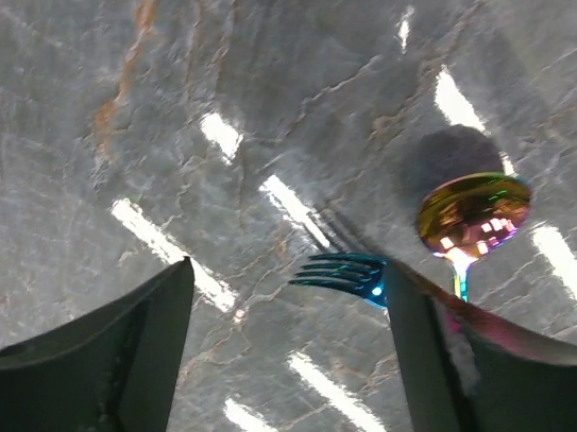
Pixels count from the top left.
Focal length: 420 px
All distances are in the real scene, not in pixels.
How much distance lies between the spot at (410, 238) and the spot at (433, 416), point to point? Roughly is fine. Answer: Approximately 0.08 meters
What's the 3D distance the spot at (497, 114) to the spot at (92, 204)? Roughly is fine. Answer: Approximately 0.17 meters
Estimate the true distance between the spot at (346, 393) and the spot at (217, 21). Roughly is fine. Answer: Approximately 0.20 meters
As seen in the photo, which lies farther from the camera: the spot at (217, 21) or the spot at (92, 204)? Answer: The spot at (92, 204)
Can you tell how far the spot at (433, 416) is from the camera? Roughly is fine. Answer: Approximately 0.10 meters
The spot at (346, 393) farther than the spot at (497, 114) by? Roughly is fine. Answer: Approximately 0.09 meters
what depth is the spot at (410, 238) at
Roughly is fine. Answer: Approximately 0.17 meters
Is it more than 0.1 meters from the camera to the spot at (377, 184)? Answer yes or no. Answer: Yes
